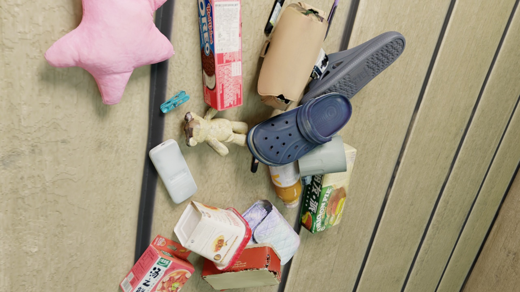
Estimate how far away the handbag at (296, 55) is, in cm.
70.4
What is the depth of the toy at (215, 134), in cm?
72.3
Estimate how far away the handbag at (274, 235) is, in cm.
92.6
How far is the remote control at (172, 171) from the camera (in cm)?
71.5
